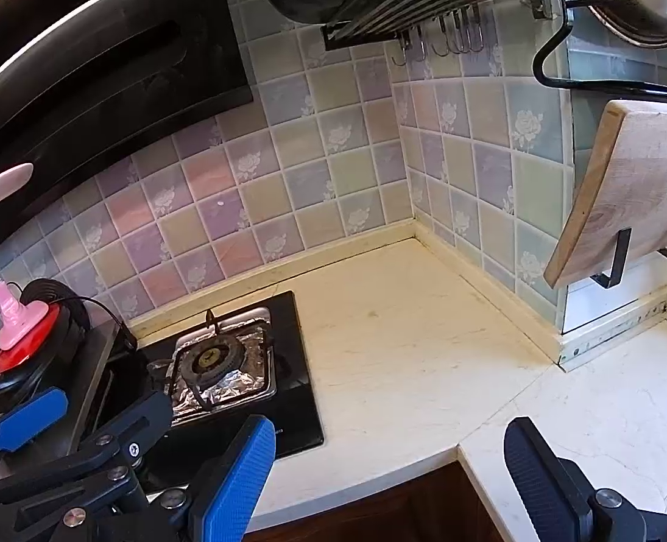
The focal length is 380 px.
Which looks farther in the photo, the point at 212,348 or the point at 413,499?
the point at 212,348

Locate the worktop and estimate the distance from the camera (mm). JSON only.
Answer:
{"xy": [409, 350], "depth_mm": 670}

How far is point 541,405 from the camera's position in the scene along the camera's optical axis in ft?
1.593

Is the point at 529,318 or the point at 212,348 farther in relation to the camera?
the point at 212,348

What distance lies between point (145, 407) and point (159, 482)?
534mm

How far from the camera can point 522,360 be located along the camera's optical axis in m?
0.570

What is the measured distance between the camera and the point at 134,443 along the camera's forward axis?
135 mm

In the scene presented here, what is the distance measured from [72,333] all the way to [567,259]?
3.319 ft

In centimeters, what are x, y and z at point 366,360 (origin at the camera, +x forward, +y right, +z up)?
(67.4, 5.9, -16.4)

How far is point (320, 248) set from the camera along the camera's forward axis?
100.8 centimetres

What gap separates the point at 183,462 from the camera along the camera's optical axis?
0.569m

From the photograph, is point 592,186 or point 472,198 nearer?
point 592,186

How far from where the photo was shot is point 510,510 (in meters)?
0.367

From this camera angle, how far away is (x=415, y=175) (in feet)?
3.026

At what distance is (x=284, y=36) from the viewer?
0.747 m

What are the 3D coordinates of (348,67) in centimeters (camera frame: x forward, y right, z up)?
(81.3, 2.0, 49.0)

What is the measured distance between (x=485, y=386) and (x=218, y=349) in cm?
53.6

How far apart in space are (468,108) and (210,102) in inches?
19.75
